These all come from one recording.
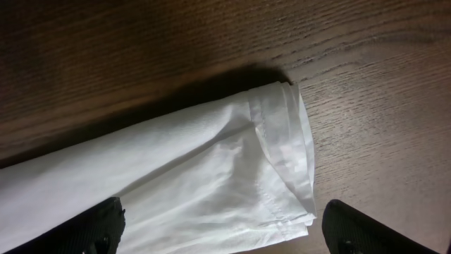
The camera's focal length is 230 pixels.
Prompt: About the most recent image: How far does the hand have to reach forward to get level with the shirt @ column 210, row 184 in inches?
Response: 1.8 inches

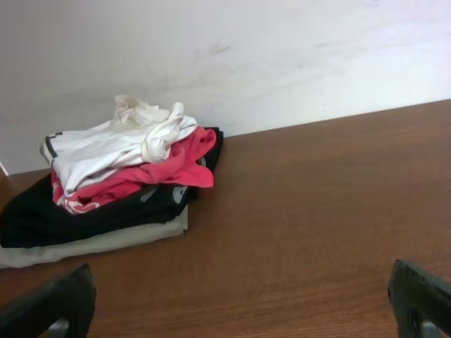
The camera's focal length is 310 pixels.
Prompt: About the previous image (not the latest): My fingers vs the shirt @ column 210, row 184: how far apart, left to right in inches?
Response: 0.3 inches left

